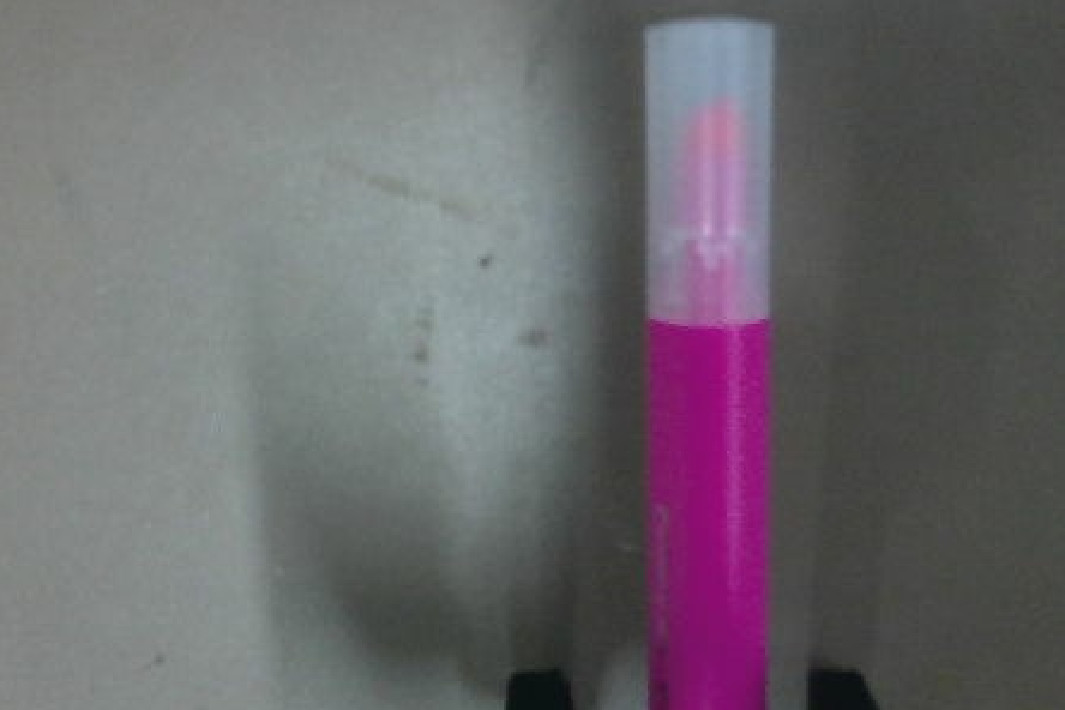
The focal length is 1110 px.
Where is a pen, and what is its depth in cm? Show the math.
Pixel: (706, 65)
Edges: (648, 465), (766, 465)
Span in the image = 766 - 648 = 118 px
Actual span ≈ 1.4 cm
Depth = focal length · actual span / span in the image = 1110 · 1.4 / 118 = 13.2 cm
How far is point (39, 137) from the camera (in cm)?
14.3
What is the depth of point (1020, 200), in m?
0.142
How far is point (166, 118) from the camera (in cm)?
14.3
